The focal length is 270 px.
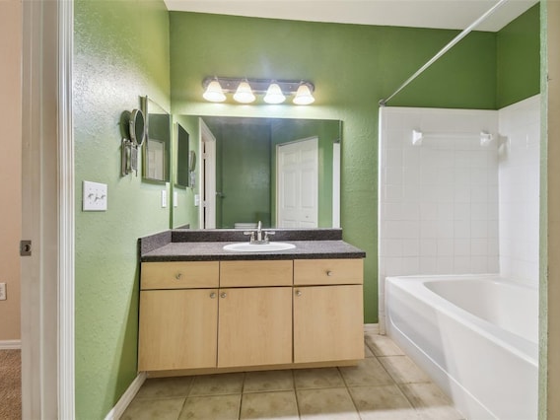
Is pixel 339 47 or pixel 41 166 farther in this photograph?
pixel 339 47

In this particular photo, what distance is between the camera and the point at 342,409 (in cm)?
141

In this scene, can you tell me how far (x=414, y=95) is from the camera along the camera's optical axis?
2224 millimetres

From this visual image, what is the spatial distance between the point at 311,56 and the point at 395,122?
86 cm

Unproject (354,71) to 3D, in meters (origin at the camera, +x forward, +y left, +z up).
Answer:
(2.18, -0.60, 1.12)

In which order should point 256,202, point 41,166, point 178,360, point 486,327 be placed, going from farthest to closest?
point 256,202, point 178,360, point 486,327, point 41,166

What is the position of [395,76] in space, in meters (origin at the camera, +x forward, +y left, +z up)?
(2.22, -0.96, 1.10)

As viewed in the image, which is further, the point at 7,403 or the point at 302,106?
the point at 302,106

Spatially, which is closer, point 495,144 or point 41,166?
point 41,166

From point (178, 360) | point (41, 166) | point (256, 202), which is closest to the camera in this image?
point (41, 166)

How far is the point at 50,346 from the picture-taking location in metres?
0.97

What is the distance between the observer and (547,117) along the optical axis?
665 millimetres

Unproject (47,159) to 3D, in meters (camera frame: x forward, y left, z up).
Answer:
(0.96, 0.79, 0.17)

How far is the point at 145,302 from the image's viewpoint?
156 cm

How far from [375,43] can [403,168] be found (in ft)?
3.40

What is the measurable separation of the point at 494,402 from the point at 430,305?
0.52 meters

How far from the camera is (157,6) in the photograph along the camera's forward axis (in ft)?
6.04

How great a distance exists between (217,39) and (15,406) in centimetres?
256

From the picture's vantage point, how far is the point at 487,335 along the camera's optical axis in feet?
4.01

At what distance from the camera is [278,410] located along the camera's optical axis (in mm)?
1419

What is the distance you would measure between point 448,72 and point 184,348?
112 inches

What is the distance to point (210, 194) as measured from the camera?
2.11 metres

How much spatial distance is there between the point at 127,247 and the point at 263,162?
3.60 ft
